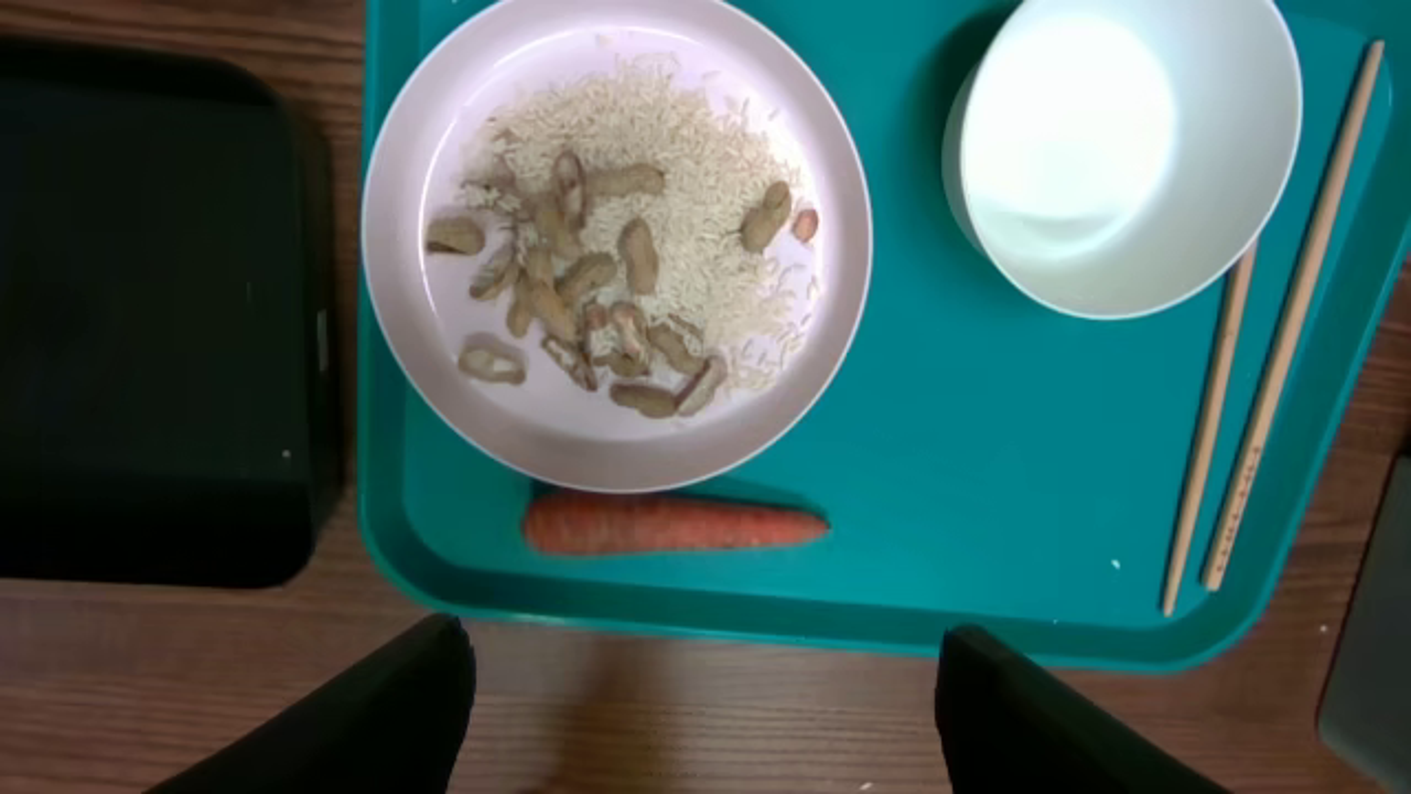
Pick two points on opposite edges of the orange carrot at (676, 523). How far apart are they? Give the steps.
Real size ≈ 12.8 cm
Edges: (523, 523), (825, 523)
Size in pixels = 825 − 523 = 302 px
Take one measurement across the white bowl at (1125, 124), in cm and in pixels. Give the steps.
Real size ≈ 11.7 cm
Edges: (946, 159), (1293, 159)
Size in pixels = 1293 − 946 = 347 px
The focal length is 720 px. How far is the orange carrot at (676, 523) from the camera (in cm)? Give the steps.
Distance = focal length × real size ÷ size in pixels = 720 × 12.8 ÷ 302 = 30.5 cm
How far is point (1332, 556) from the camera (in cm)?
34.9
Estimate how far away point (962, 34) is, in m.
0.271
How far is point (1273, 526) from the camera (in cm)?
32.7
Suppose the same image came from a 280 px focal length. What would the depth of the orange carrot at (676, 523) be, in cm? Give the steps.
Distance = focal length × real size ÷ size in pixels = 280 × 12.8 ÷ 302 = 11.9 cm
